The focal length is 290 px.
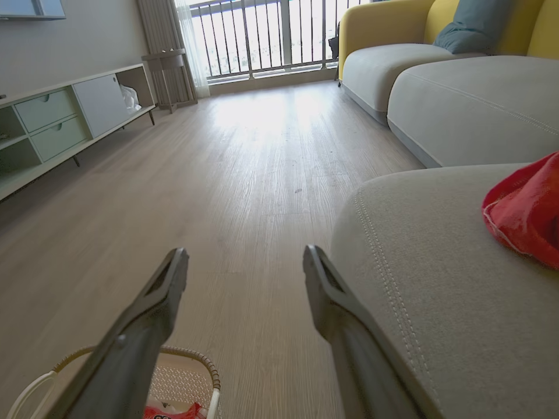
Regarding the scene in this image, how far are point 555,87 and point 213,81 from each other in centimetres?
290.1

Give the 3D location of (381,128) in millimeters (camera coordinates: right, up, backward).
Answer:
(524, 424, -1583)

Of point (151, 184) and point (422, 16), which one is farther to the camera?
point (422, 16)

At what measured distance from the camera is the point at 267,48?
298.1cm

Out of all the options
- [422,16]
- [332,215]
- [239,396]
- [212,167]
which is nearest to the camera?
[239,396]

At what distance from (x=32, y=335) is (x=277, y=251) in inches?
26.72

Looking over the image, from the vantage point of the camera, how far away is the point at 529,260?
28.3 centimetres

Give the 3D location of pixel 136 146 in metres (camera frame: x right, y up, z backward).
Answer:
(-0.967, 0.425, -1.854)

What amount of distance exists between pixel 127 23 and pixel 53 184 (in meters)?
1.781

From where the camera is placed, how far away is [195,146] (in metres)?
1.702

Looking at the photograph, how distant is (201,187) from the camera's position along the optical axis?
1.234 meters

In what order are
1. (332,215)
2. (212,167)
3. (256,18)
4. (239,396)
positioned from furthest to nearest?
(256,18), (212,167), (332,215), (239,396)

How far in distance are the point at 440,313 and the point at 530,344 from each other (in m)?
0.060

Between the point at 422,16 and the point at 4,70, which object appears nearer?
the point at 4,70

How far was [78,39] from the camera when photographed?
1815 millimetres

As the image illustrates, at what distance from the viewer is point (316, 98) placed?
7.552ft

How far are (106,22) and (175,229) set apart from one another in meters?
2.169

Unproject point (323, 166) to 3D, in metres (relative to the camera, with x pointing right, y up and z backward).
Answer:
(0.184, 0.182, -1.269)

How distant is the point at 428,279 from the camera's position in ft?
0.970

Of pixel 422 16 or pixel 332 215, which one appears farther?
pixel 422 16

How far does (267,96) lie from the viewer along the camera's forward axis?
2.583m

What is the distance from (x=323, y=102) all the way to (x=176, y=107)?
144.2cm

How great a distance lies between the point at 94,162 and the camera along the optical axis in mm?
1676
